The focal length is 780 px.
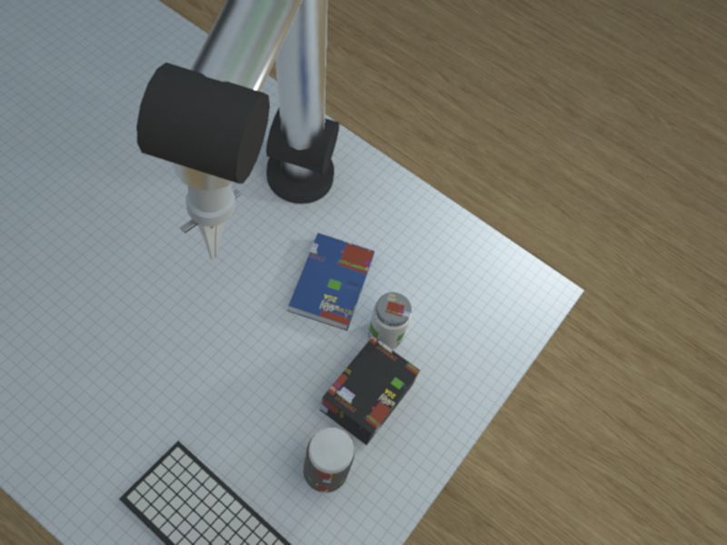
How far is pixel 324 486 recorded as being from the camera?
1.281m

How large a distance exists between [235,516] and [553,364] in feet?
4.290

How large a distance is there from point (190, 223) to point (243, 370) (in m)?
0.473

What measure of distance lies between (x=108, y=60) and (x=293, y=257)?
0.642 m

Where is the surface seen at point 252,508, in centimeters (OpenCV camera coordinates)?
(-18.2, 38.6, 128.4)

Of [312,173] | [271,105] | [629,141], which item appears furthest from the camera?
[629,141]

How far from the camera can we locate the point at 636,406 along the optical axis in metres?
2.287

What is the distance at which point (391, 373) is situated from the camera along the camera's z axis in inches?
53.96

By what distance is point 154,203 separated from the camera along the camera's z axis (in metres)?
1.565

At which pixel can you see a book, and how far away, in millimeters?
[331, 282], 1498 millimeters

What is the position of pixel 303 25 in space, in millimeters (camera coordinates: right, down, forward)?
(-85, -354, 1124)

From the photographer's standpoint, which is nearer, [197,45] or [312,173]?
[312,173]

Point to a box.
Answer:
[369, 390]

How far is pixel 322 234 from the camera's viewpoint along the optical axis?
5.078 feet

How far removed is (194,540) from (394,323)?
0.482m

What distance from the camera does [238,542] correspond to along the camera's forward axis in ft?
4.103

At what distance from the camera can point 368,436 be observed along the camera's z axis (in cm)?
133.1

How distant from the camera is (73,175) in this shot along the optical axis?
1.574m

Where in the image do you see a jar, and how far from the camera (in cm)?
[390, 319], 137.0 cm

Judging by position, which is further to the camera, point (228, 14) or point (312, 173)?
point (312, 173)
